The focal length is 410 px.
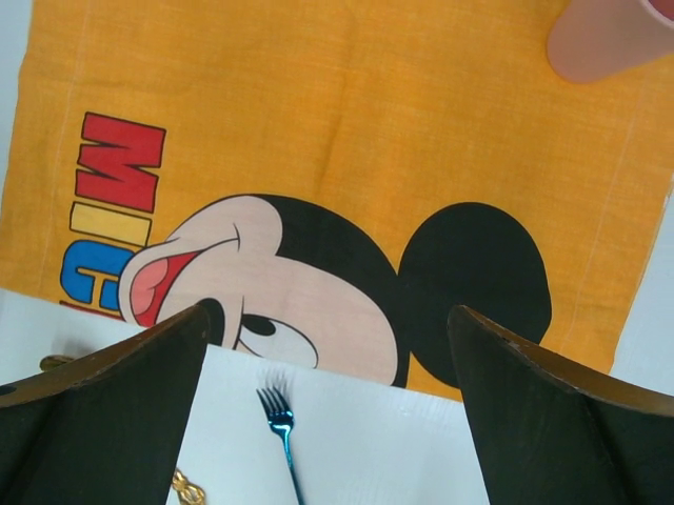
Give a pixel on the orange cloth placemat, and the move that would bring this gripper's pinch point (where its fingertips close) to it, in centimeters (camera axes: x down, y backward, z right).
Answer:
(316, 105), offset (-14.7, -19.9, -1.4)

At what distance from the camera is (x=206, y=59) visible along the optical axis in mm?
351

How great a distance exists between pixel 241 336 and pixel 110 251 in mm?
142

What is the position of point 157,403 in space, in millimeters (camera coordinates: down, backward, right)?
(38, -106, -47)

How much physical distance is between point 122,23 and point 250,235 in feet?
0.698

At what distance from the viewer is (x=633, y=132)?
338 millimetres

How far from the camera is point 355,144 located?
13.79 inches

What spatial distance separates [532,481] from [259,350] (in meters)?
0.307

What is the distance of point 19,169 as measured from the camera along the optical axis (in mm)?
370

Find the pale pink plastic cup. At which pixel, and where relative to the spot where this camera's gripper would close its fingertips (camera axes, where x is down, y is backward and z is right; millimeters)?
(611,37), offset (-163, -118, 183)

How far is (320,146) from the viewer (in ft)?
1.154

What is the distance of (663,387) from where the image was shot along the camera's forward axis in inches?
14.23

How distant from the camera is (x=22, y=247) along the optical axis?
0.377 m

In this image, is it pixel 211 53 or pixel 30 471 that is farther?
pixel 211 53

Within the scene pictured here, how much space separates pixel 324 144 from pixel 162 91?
0.149 m

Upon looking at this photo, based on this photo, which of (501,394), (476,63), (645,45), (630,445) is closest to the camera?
(630,445)

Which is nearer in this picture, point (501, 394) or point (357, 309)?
point (501, 394)

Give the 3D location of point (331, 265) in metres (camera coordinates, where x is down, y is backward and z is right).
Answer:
(0.008, -0.362, -0.005)

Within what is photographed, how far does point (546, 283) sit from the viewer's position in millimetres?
355
